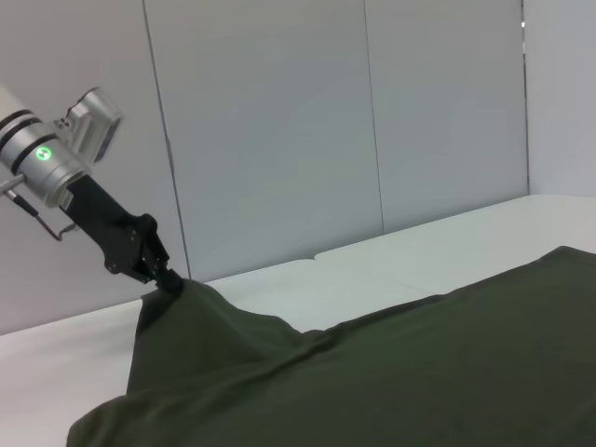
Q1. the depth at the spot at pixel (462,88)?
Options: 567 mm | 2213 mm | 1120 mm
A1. 1120 mm

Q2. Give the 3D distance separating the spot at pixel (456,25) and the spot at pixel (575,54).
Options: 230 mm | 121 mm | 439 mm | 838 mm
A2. 230 mm

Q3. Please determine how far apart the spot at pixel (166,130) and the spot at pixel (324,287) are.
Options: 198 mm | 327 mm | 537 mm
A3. 327 mm

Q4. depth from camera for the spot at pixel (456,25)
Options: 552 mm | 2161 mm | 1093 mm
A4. 1093 mm

